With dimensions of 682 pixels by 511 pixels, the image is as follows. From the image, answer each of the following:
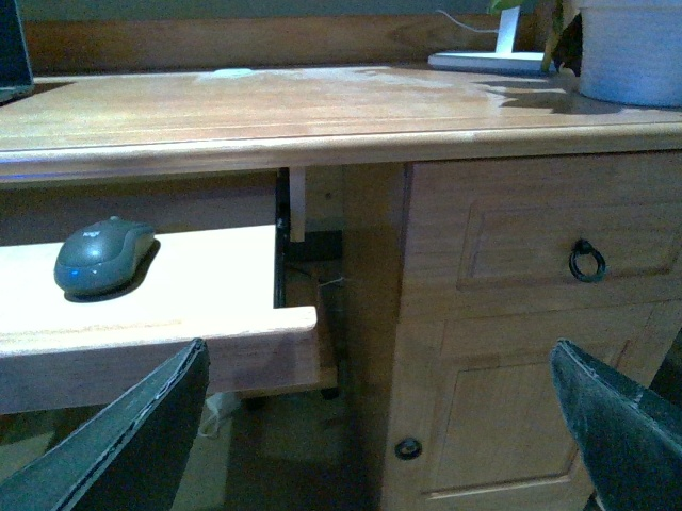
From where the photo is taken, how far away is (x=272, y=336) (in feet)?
0.784

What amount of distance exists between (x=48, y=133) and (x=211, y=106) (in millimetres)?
162

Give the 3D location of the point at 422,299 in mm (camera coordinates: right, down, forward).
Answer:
(90, 43, 469)

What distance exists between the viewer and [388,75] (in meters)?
0.659

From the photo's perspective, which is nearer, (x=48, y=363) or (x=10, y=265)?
(x=48, y=363)

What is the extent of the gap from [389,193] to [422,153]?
8.8cm

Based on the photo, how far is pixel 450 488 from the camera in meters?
0.685

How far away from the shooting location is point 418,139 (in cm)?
36.7

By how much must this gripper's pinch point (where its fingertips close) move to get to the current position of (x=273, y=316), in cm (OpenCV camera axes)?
(-4.7, 1.0, 14.6)

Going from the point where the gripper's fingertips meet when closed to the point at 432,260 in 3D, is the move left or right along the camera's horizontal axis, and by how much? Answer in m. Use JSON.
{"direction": "right", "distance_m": 0.086}

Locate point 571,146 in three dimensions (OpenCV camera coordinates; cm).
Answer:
(21.1, -10.5, 38.6)

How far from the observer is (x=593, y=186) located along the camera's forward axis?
1.366ft

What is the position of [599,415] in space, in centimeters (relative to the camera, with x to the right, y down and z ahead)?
(5.2, 3.1, 8.5)

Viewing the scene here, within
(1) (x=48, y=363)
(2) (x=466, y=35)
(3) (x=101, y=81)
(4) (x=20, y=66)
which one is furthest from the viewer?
(2) (x=466, y=35)

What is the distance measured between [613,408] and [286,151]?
1.042ft

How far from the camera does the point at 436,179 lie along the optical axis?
1.287ft

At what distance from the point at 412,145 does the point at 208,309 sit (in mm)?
218

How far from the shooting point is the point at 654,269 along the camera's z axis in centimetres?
48.6

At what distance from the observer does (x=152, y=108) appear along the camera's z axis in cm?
48.0

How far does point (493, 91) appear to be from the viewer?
0.538m

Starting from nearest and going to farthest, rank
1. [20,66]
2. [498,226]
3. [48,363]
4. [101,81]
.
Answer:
1. [48,363]
2. [498,226]
3. [20,66]
4. [101,81]

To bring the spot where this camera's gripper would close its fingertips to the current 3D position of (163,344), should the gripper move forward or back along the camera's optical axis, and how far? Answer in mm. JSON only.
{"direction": "forward", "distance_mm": 132}

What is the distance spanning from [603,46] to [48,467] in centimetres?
58.1

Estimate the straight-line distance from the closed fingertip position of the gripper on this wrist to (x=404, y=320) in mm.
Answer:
392

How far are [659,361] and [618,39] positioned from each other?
0.424 metres

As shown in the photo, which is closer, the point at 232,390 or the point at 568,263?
the point at 232,390
